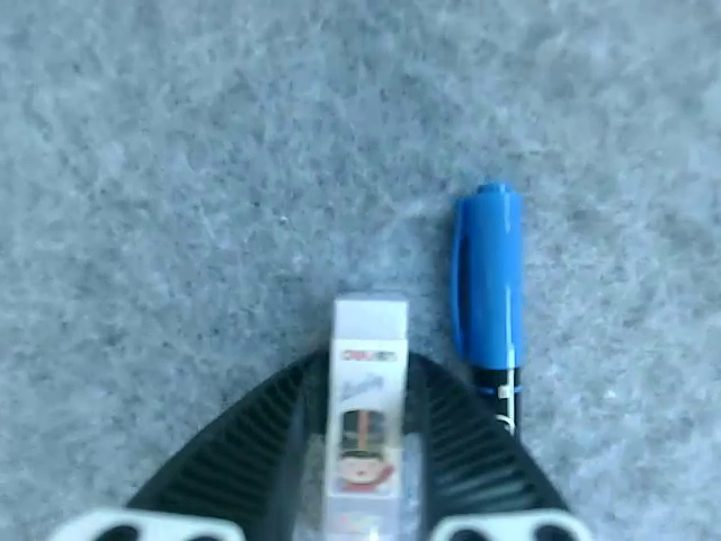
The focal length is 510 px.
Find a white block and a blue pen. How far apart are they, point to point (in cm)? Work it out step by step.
White block: at (368, 383), depth ≈ 10.6 cm
Blue pen: at (487, 271), depth ≈ 11.1 cm
Gap in the image plane ≈ 3.5 cm
Depth gap = 11.1 - 10.6 = 0.5 cm
Total distance = √(gap in the image plane² + depth gap²) = √(3.5² + 0.5²) = 3.5 cm
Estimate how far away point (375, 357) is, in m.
0.106
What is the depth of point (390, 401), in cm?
10.6
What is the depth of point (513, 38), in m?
0.117
